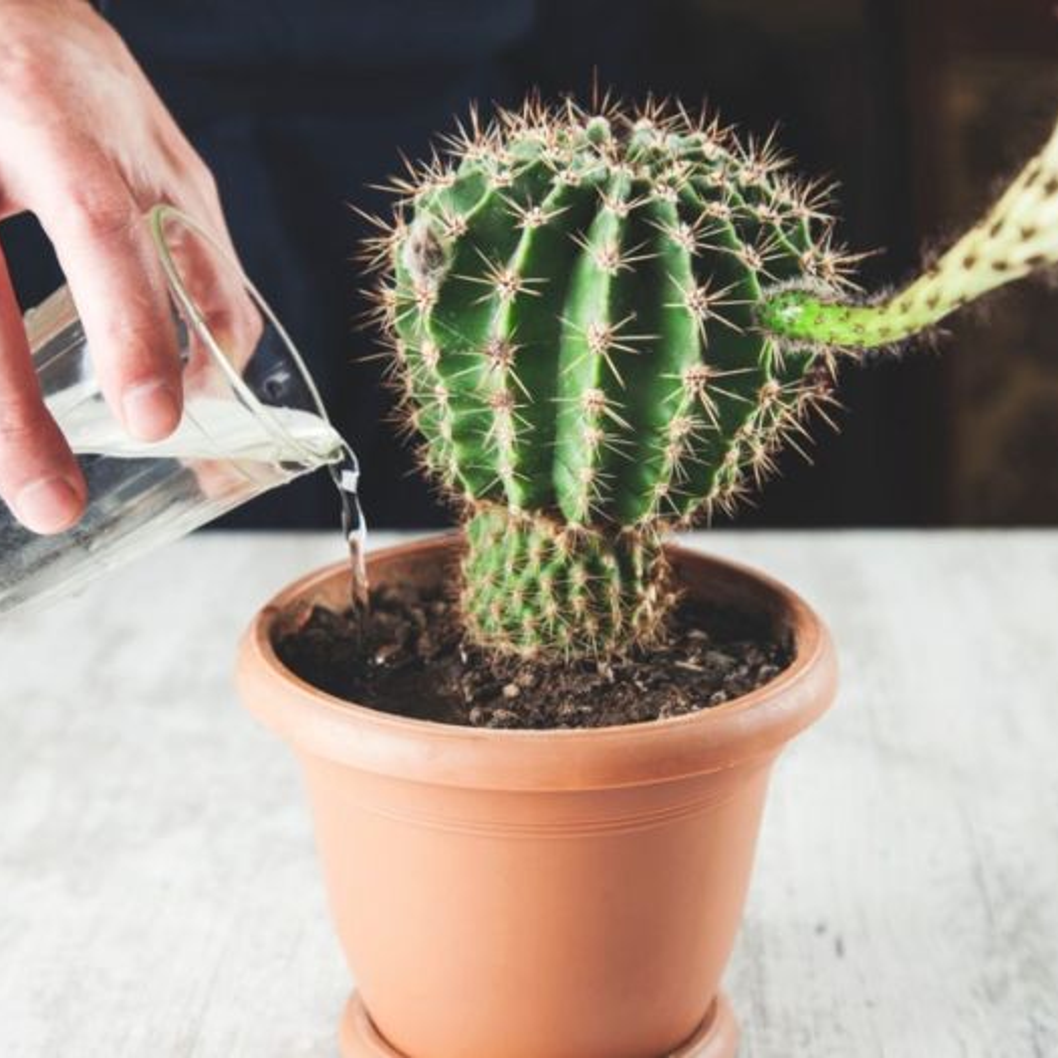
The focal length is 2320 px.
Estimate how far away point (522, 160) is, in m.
0.556
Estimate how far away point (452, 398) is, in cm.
56.2
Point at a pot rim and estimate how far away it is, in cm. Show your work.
Pixel: (541, 748)
Edge pixels: (246, 704), (831, 700)
Apparent size = sqrt((831 - 246)^2 + (704 - 700)^2) = 585 px
True size: about 13.8 cm
Depth = focal length * true size / apparent size = 2320 * 13.8 / 585 = 54.7 cm
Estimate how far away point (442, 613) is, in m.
0.654
